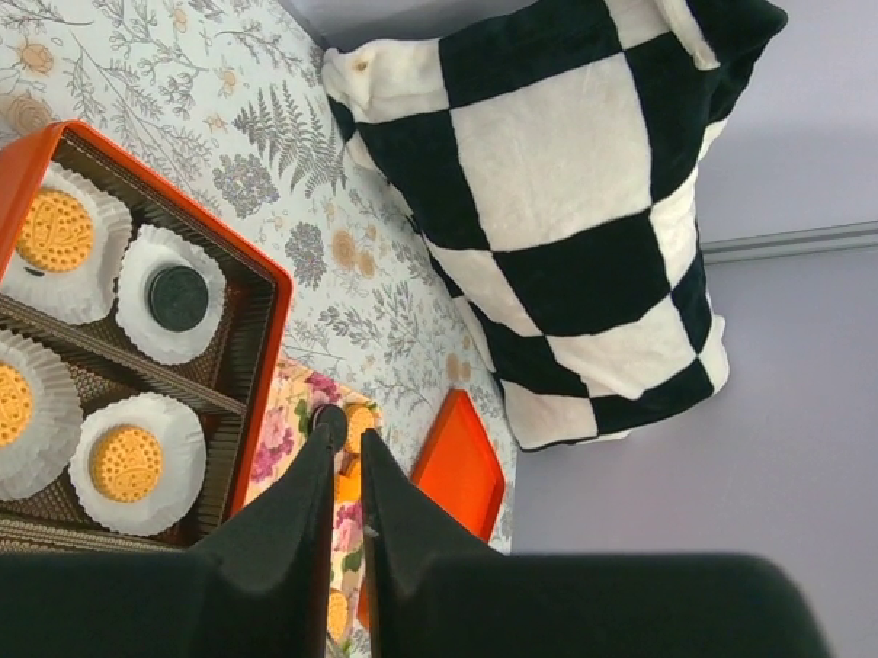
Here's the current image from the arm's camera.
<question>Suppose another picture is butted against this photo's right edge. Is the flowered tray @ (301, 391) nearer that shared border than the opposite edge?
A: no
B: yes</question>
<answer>A: no</answer>
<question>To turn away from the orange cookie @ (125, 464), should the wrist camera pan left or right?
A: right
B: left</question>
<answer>A: right</answer>
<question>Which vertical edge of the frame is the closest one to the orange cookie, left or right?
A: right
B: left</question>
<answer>B: left</answer>
